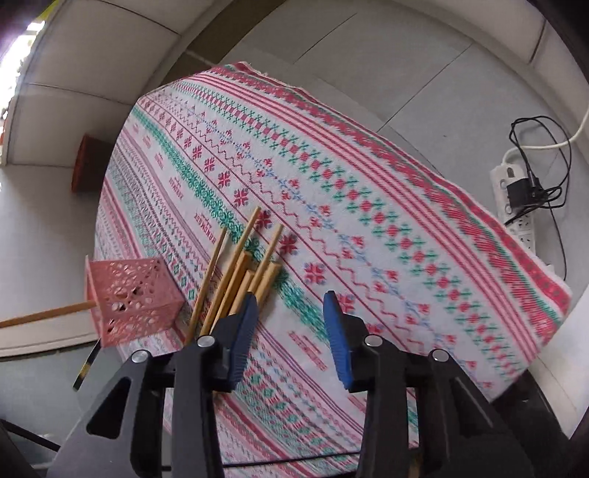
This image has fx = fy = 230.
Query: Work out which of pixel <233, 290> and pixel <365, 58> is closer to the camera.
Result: pixel <233, 290>
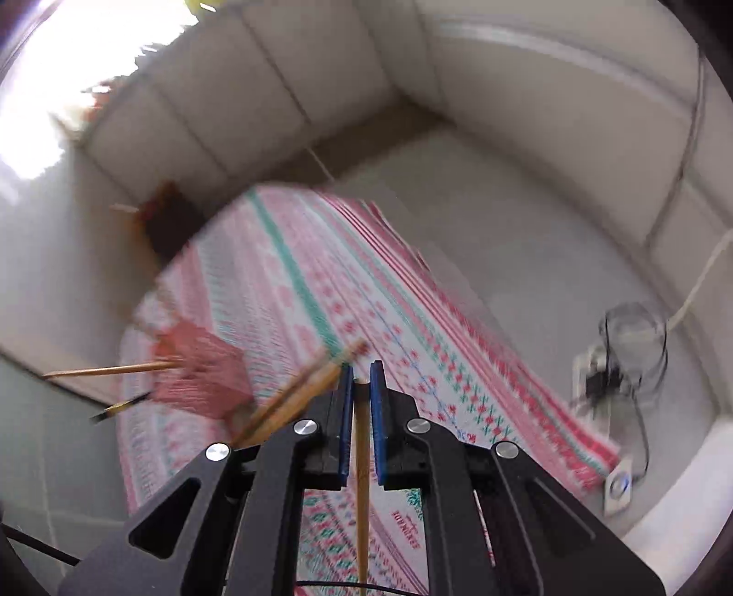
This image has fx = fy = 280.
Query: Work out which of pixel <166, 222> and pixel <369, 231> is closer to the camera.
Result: pixel <369, 231>
